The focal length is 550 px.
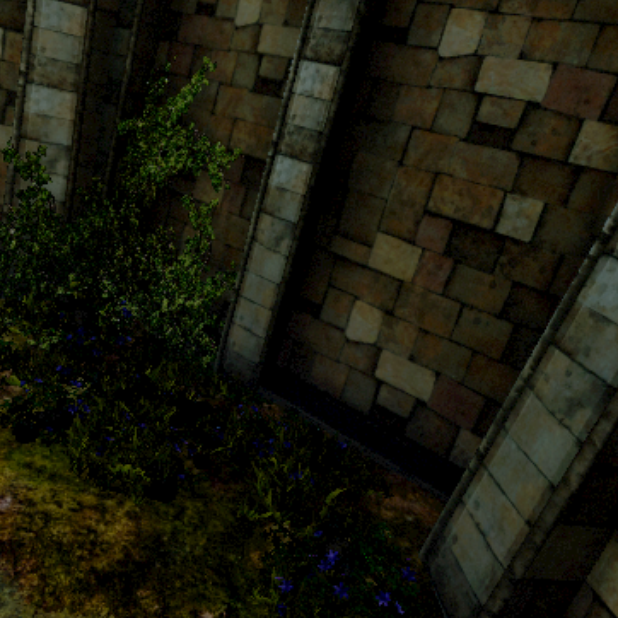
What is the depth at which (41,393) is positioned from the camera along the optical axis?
19.4ft

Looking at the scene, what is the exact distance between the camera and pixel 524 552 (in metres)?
4.22

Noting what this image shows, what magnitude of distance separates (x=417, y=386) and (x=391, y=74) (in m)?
3.71

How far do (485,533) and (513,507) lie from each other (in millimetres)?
376

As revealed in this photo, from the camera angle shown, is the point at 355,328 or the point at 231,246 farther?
the point at 231,246

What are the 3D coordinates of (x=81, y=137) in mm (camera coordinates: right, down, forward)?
(-3389, -2558, 7702)

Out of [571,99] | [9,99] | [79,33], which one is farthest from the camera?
[9,99]

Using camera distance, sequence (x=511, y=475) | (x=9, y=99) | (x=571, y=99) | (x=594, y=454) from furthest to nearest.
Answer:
(x=9, y=99) → (x=571, y=99) → (x=511, y=475) → (x=594, y=454)

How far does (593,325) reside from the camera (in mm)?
4187

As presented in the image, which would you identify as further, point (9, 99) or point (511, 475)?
point (9, 99)

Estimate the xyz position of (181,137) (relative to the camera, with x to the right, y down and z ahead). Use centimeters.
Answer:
(-193, -260, 796)

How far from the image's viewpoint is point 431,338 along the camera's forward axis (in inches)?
257

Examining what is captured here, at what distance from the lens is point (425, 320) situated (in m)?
6.53

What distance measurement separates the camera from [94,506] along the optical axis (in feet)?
15.8

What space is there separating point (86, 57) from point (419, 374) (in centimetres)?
631

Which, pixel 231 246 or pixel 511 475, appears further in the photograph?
pixel 231 246

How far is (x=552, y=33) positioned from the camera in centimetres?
556

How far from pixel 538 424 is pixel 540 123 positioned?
10.3 ft

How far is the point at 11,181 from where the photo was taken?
7.60m

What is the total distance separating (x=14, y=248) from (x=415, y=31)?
619 cm

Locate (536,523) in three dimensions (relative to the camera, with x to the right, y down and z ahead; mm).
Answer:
(1613, 1516, 4176)

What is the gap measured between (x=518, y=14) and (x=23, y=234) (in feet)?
23.0

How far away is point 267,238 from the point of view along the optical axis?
6929mm
